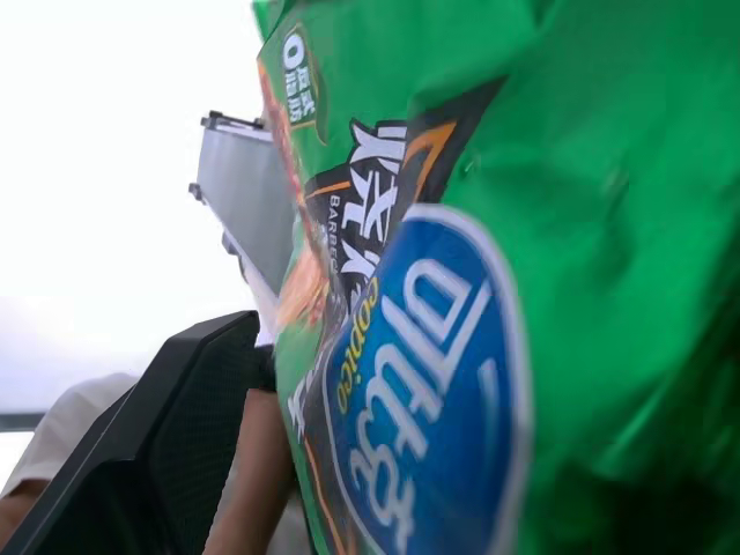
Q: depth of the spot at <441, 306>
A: 2.6 inches
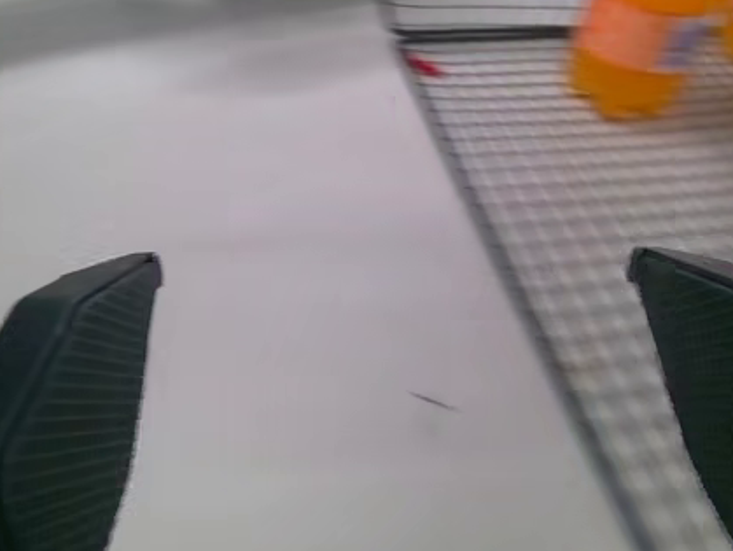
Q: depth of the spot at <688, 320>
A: 3.5 inches
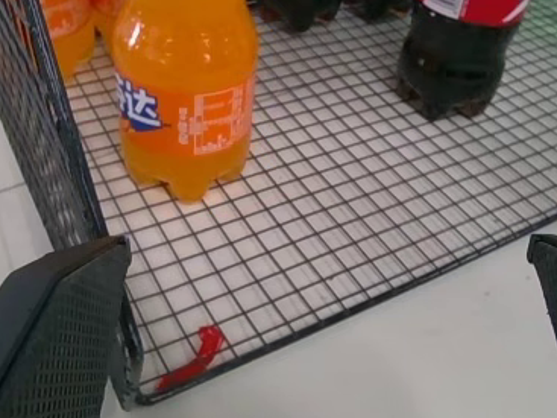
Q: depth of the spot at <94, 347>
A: 3.5 inches
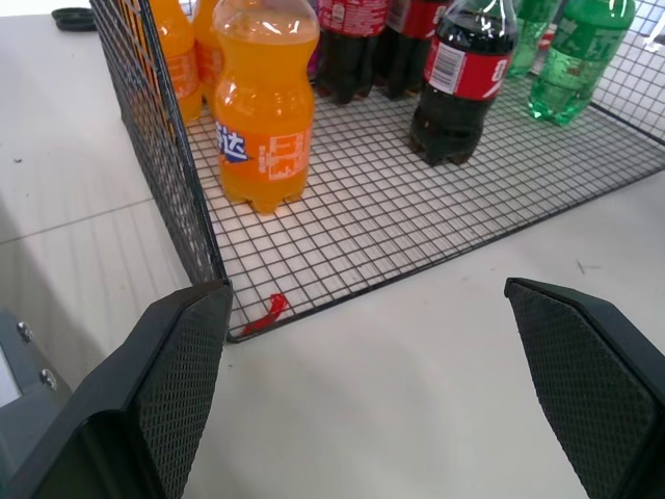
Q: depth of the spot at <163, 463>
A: 2.6 inches
